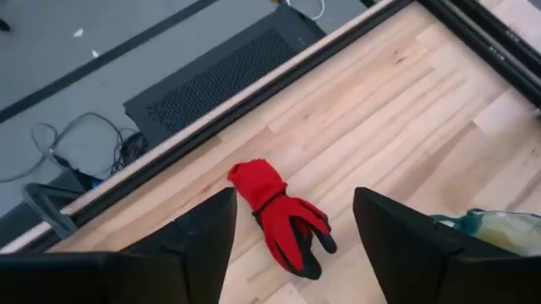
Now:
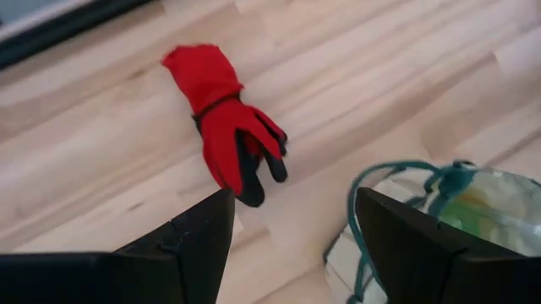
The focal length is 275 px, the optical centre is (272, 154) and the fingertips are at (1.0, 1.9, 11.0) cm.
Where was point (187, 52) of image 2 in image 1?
[243, 167]
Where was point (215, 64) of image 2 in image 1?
[264, 172]
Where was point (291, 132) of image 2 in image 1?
[330, 211]
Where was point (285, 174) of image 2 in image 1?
[335, 245]
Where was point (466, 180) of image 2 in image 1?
[477, 223]
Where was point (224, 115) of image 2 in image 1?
[278, 208]
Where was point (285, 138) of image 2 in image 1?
[326, 217]
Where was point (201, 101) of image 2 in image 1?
[258, 201]
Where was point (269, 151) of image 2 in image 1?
[318, 228]
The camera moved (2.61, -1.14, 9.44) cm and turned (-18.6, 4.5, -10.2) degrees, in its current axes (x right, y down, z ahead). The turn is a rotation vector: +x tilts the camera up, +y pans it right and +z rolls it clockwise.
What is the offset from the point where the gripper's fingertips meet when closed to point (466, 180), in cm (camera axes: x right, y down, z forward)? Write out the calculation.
In image 1: (477, 223)
Lens distortion: small
With the camera's turn undone = (477, 223) rotated by (18.6, -4.5, 10.2) degrees = (431, 162)
Shift in x = 431 - 466 = -35 px
Pixels from centre = 431 - 272 = 159 px
Depth = (focal length · move right - pixels from centre · move ahead) / shift = (275 · 2.61 - 159 · 9.44) / (-35) = (717.75 - 1500.96) / (-35) = -783.21 / (-35) = 22.4 cm
Right of the camera ≈ 16.0 cm
Down from the camera ≈ 2.1 cm
From the fingertips = (right, down, depth) - fingertips = (16.0, 2.1, 22.4) - (1.0, 1.9, 11.0) = (15.0, 0.2, 11.4) cm
Between the fingers? no
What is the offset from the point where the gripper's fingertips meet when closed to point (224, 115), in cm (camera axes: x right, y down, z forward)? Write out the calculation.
In image 1: (278, 208)
Lens distortion: small
With the camera's turn undone = (278, 208) rotated by (18.6, -4.5, 10.2) degrees = (255, 117)
Shift in x = 255 - 224 = 31 px
Pixels from centre = 255 - 272 = -17 px
Depth = (focal length · move right - pixels from centre · move ahead) / shift = (275 · 2.61 - (-17) · 9.44) / 31 = (717.75 - (-160.48)) / 31 = 878.23 / 31 = 28.3 cm
Right of the camera = (x - centre x) · depth / focal length = (224 - 272) · 28.3 / 275 = -4.9 cm
Down from the camera = (y - centre y) · depth / focal length = (115 - 154) · 28.3 / 275 = -4.0 cm
From the fingertips = (right, down, depth) - fingertips = (-4.9, -4.0, 28.3) - (1.0, 1.9, 11.0) = (-5.9, -5.9, 17.3) cm
Between the fingers? no
